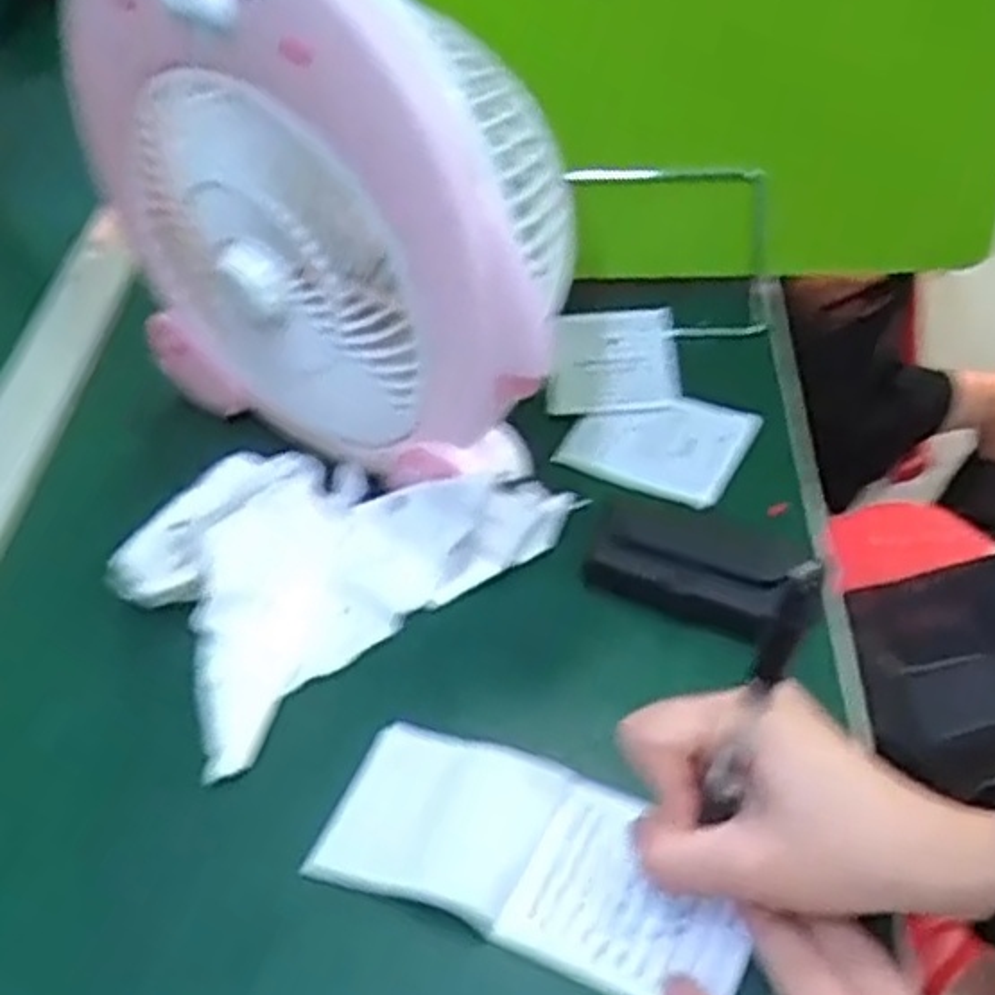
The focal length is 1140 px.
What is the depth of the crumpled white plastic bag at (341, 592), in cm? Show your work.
Opposite edges: (202, 777), (578, 502)
Real span ≈ 21.3 cm
Apparent span = √((578 − 202)² + (777 − 502)²) = 466 px
Depth = focal length × real span ÷ apparent span = 1140 × 21.3 ÷ 466 = 52.1 cm
